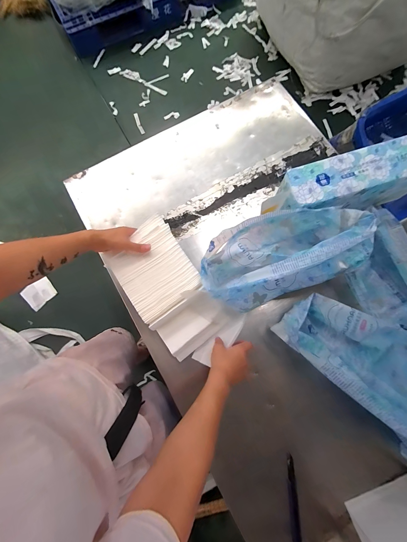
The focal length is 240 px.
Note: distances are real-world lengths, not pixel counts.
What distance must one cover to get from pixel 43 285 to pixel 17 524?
4.745ft

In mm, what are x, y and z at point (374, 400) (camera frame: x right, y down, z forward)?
(287, 217, 406)

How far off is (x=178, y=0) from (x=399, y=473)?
275.3cm

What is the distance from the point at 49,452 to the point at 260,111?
87.6 centimetres

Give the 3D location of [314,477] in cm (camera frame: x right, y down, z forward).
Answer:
(26.6, 49.6, 58.2)

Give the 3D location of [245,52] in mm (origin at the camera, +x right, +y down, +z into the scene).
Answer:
(295, -1540, 1708)

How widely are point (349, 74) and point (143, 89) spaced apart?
4.378ft

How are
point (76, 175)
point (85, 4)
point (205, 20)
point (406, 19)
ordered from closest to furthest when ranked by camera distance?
point (76, 175)
point (406, 19)
point (85, 4)
point (205, 20)

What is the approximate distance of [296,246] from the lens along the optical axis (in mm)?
555

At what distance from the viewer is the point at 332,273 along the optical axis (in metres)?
0.498

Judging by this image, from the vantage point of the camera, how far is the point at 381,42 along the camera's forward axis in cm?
131.7

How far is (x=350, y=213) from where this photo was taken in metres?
0.491

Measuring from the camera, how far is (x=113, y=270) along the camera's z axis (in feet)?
1.732

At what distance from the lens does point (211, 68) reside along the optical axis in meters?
1.713

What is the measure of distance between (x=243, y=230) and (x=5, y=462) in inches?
18.83

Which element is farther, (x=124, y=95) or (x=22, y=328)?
(x=124, y=95)

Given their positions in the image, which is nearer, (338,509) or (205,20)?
(338,509)

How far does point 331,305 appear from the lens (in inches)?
20.30

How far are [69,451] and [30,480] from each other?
0.062 m

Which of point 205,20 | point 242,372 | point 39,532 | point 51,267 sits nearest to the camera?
point 39,532

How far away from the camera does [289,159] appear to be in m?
0.685

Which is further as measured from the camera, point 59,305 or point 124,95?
point 124,95

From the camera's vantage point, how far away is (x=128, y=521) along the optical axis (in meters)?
0.248
